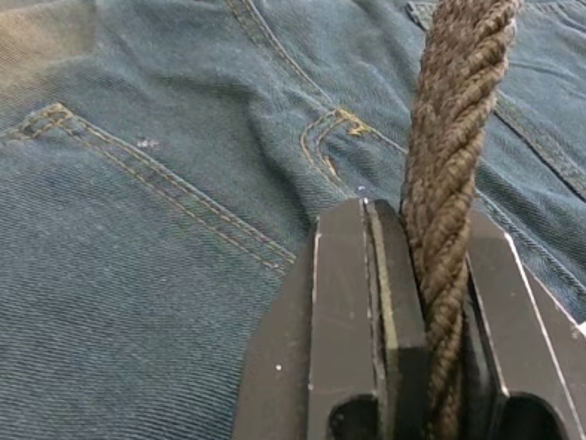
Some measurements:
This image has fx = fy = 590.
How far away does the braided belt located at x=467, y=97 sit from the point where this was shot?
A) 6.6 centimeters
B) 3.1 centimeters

A

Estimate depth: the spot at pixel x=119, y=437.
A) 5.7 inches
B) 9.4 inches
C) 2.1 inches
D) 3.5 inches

A

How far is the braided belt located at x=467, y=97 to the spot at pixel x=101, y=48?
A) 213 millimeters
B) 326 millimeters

A

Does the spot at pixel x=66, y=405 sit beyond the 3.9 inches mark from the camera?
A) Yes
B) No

A

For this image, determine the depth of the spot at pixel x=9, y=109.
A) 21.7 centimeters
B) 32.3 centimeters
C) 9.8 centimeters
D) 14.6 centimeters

A

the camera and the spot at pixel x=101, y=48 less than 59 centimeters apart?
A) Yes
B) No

A

